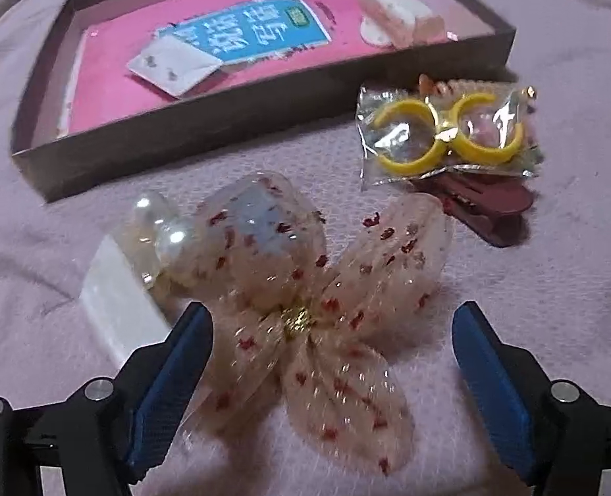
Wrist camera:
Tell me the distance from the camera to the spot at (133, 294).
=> Its depth is about 135 mm.
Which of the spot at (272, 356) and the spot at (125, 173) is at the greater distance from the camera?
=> The spot at (125, 173) is deeper.
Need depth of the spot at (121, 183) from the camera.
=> It's 192 mm away.
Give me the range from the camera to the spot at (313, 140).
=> Close to 203 mm.
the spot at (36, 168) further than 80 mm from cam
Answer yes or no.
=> Yes.
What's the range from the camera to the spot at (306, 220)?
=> Close to 125 mm.
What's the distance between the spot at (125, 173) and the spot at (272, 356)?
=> About 129 mm apart.
